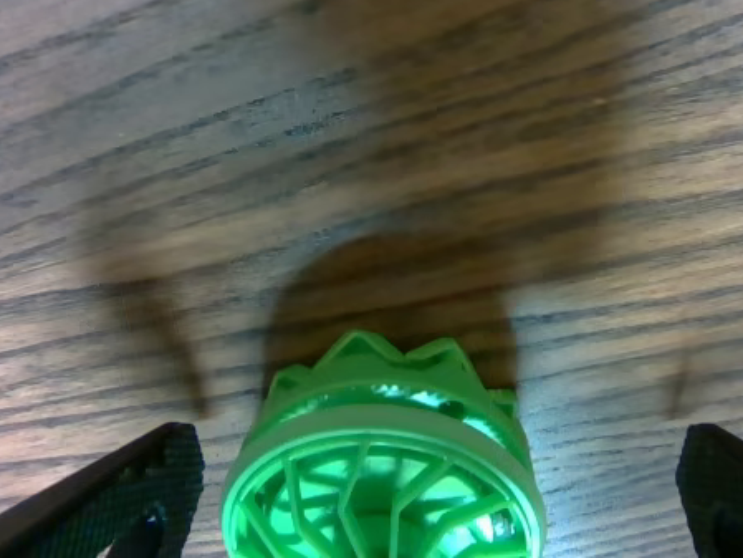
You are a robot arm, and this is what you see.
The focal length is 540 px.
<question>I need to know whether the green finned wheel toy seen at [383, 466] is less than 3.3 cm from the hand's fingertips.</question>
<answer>Yes.</answer>
